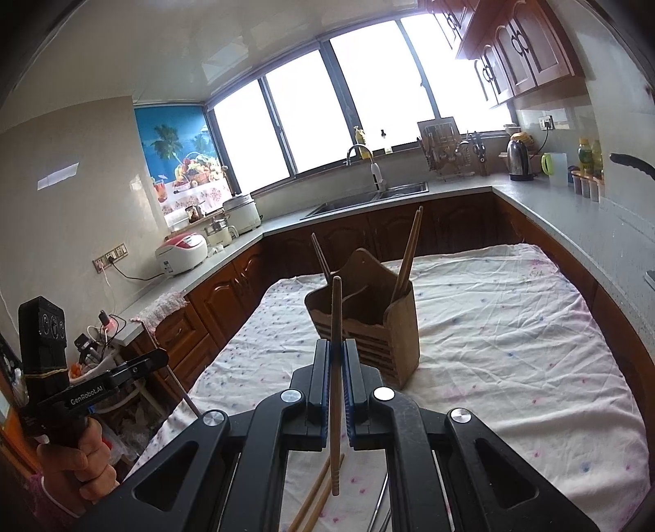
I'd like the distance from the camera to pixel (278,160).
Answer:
210 cm
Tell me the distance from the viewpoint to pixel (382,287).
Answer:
34 cm
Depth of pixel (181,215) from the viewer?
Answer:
164 cm
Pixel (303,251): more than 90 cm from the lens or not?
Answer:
Yep
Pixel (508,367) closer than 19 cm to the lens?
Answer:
Nope
